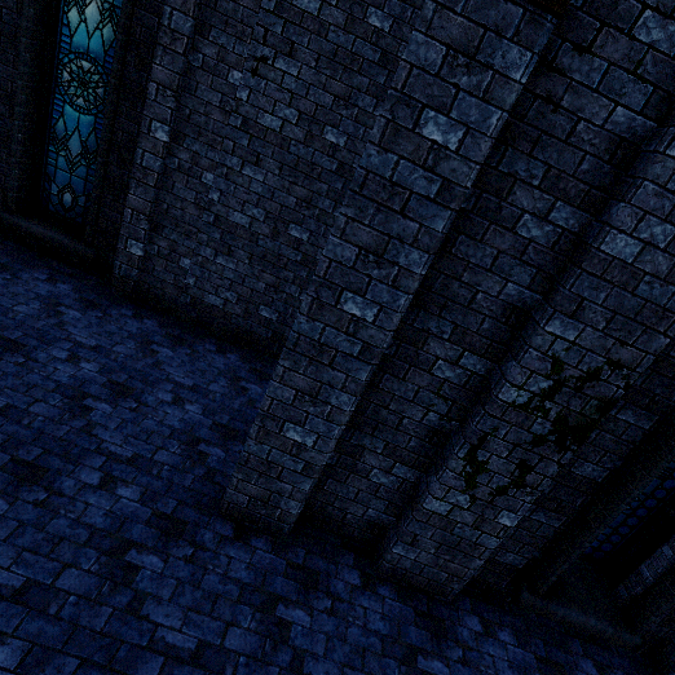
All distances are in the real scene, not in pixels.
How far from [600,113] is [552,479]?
3252 mm

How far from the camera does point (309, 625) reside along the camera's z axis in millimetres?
4194

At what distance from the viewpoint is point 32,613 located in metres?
3.54

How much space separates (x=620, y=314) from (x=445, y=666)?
12.6 ft

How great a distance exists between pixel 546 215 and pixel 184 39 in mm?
5460

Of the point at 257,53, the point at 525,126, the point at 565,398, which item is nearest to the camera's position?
the point at 525,126

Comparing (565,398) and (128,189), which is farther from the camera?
(128,189)

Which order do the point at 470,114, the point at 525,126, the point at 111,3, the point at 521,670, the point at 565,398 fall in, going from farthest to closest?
the point at 111,3, the point at 521,670, the point at 565,398, the point at 525,126, the point at 470,114

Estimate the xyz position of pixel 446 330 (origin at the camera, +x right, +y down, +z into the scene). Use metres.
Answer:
(1.02, -0.08, 3.77)

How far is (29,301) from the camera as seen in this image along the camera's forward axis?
6498 mm

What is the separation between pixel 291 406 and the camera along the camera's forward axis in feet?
13.2

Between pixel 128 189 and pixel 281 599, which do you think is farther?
pixel 128 189

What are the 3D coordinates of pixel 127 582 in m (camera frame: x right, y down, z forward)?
(-1.85, 2.16, 3.94)

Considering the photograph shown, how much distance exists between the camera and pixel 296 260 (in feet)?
22.4

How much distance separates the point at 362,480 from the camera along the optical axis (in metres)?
4.69

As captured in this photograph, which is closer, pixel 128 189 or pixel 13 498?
pixel 13 498

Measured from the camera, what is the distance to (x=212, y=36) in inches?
219

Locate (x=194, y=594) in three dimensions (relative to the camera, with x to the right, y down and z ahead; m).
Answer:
(-1.30, 2.34, 4.06)

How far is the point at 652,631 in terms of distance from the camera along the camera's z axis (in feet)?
16.8

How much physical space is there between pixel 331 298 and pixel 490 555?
3.71 m

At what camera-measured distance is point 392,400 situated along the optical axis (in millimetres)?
4183

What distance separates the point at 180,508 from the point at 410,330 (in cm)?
315

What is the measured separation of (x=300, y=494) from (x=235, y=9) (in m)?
6.21
